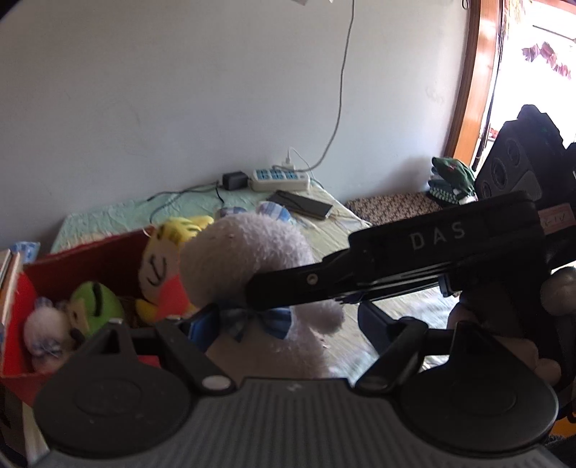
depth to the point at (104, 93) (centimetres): 45.3
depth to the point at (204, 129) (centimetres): 65.4
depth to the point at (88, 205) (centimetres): 56.9
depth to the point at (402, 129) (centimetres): 102.5
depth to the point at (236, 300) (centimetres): 13.2
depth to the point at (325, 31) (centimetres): 63.8
